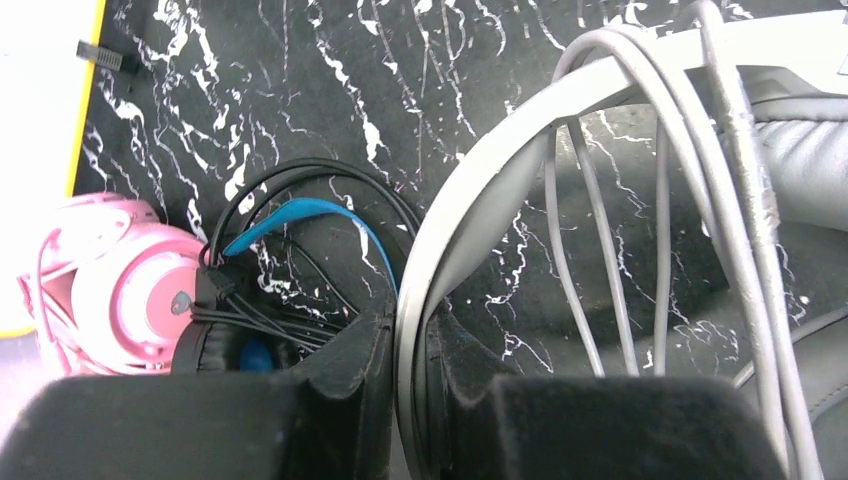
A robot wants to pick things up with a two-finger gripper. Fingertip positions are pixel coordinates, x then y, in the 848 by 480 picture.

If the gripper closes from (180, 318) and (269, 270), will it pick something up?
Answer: Yes

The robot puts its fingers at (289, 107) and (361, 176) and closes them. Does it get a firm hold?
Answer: No

